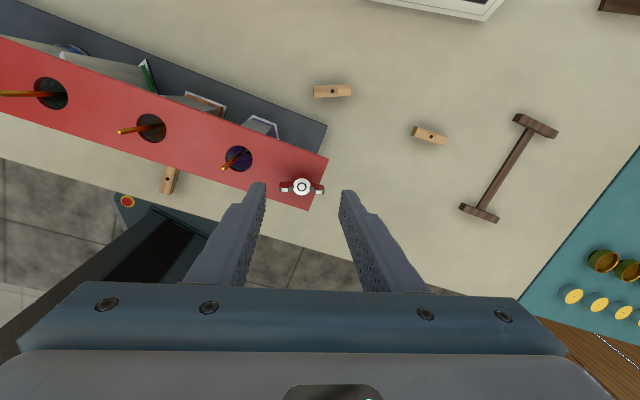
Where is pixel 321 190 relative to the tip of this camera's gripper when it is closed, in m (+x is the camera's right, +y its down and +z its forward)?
(0.014, -0.008, 0.017)

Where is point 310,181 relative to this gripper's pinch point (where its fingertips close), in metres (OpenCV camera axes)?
(0.005, -0.017, 0.029)

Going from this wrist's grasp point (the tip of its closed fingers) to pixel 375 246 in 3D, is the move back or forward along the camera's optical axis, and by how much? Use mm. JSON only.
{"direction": "back", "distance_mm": 79}

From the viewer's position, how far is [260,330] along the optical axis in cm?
6.2

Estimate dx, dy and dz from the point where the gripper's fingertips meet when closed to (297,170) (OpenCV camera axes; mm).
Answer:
(-8, -28, 38)

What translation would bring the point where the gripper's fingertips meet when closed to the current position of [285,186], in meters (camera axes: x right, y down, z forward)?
(-0.016, -0.012, 0.017)

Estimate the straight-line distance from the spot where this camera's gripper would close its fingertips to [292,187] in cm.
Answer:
2.7

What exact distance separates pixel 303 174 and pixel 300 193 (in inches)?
0.69

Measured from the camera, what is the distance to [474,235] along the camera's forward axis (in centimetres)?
46.0

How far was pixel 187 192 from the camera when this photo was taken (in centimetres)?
39.0

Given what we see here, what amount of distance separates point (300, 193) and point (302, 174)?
1.7 cm

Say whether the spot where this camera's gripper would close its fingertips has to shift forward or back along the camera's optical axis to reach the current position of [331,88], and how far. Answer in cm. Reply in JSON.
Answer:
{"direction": "forward", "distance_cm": 12.9}

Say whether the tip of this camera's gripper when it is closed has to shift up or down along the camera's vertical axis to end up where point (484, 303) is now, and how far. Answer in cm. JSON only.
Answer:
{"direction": "down", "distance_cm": 3.2}

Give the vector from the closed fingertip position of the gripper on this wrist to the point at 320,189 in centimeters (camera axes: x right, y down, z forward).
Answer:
(1.4, -0.9, 1.9)

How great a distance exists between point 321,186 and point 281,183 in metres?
0.04

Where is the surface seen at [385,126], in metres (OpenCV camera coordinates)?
(0.095, -0.106, 0.378)

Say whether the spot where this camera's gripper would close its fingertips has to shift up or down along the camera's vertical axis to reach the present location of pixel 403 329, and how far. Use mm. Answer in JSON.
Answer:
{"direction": "down", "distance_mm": 33}

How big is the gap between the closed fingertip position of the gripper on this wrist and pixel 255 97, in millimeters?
200

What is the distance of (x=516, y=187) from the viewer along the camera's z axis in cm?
43.2

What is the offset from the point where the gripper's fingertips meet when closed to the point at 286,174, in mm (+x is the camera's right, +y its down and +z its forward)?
(-18, -24, 39)
